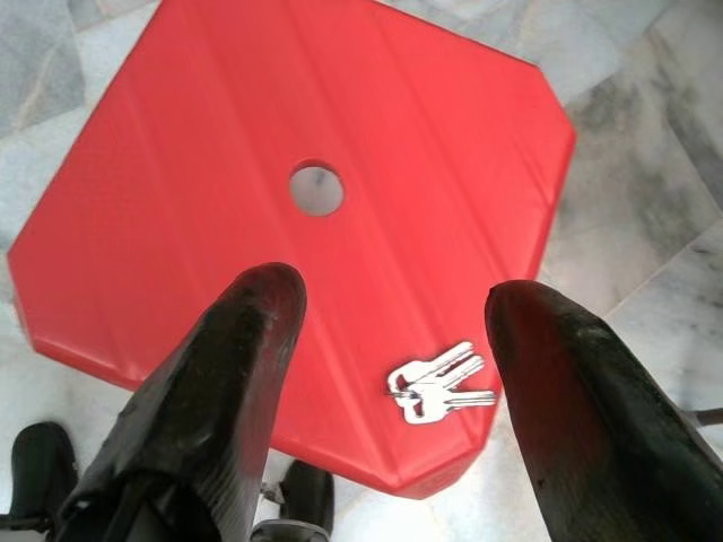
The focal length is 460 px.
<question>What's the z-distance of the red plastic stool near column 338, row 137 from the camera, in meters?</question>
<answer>Close to 0.263 m.</answer>
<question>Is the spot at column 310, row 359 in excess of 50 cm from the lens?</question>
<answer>No.</answer>
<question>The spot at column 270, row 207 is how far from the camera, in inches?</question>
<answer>9.8 in.</answer>
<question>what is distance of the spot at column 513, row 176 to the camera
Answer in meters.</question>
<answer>0.271 m.</answer>
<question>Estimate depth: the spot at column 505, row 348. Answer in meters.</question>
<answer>Roughly 0.092 m from the viewpoint.</answer>
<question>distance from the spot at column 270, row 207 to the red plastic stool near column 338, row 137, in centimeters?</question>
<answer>My estimate is 5.8 cm.</answer>
